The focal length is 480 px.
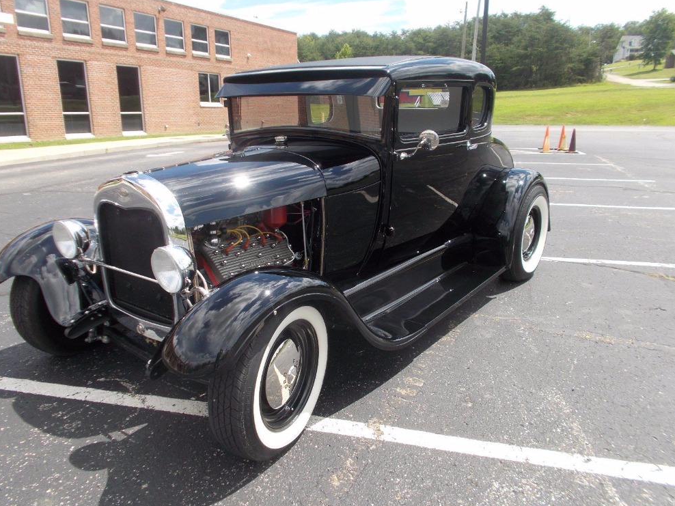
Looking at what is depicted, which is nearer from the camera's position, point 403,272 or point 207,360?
point 207,360

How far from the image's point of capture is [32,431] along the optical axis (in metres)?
2.39

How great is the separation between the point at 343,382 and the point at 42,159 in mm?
13604

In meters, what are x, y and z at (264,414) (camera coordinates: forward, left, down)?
(2.23, 0.34, 0.75)

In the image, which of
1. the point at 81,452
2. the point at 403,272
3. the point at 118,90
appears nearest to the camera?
the point at 81,452

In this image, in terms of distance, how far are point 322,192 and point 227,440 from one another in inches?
55.1

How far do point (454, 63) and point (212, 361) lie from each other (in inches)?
115

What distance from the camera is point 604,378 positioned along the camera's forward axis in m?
2.85

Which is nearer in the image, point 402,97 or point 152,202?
point 152,202

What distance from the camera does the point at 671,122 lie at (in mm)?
23666

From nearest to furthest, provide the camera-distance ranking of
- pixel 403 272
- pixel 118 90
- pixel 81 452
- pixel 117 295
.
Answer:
1. pixel 81 452
2. pixel 117 295
3. pixel 403 272
4. pixel 118 90

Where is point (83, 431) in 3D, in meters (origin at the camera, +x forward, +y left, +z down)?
(2.40, 1.27, 0.89)

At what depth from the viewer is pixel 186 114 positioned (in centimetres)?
2303

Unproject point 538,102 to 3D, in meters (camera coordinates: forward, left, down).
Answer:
(36.42, -15.23, -11.41)

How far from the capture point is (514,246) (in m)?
3.98

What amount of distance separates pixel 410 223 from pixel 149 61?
21.2m

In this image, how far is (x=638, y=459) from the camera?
2.20 metres

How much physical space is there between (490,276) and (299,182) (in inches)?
73.4

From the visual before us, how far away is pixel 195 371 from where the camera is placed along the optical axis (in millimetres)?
1904

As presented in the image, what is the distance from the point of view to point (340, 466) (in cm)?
217

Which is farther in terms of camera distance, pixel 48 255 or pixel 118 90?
pixel 118 90

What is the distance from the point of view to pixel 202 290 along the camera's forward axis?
2.25 m

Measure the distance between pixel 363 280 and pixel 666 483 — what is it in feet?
6.09
